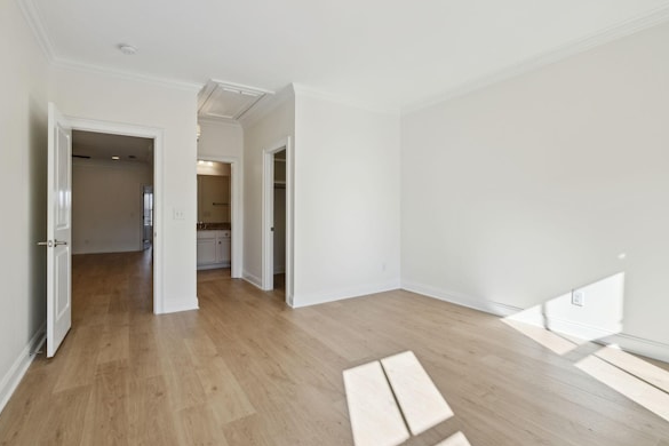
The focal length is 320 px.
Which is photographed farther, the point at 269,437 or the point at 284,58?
the point at 284,58

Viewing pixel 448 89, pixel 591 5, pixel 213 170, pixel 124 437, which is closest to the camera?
pixel 124 437

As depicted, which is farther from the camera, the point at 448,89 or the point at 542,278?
the point at 448,89

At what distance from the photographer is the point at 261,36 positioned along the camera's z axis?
8.87 ft

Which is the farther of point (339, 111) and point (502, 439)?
point (339, 111)

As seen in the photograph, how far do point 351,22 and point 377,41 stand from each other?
40 centimetres

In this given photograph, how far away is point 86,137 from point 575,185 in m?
7.81

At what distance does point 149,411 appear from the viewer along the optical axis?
73.1 inches

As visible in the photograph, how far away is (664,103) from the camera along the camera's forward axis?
2570 mm

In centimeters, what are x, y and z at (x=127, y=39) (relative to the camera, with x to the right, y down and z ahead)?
(-183, -162, 269)

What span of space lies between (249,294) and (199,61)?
118 inches

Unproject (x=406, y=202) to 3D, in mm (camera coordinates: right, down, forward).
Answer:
(1064, -304, 4775)

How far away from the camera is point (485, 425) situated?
182 centimetres

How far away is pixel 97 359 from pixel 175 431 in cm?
128

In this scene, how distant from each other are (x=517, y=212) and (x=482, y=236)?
48 cm

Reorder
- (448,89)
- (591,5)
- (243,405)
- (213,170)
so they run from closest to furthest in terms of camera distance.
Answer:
(243,405)
(591,5)
(448,89)
(213,170)

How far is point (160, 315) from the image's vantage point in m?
3.56

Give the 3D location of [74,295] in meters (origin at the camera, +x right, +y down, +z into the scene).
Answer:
(-3.61, 1.01, 4.30)

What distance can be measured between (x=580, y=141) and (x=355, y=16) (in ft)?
7.69

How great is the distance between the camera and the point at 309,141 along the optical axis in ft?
13.0

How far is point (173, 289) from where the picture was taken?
3.68 meters

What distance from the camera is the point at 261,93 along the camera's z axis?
3971mm

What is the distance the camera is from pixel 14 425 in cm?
169
